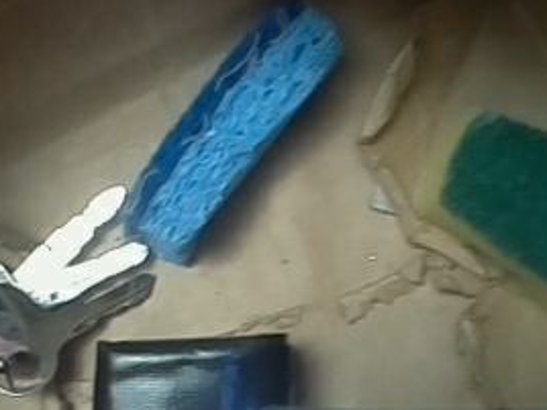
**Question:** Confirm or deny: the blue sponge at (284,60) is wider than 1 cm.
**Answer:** yes

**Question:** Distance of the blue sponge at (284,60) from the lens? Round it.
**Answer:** About 16 cm from the camera.

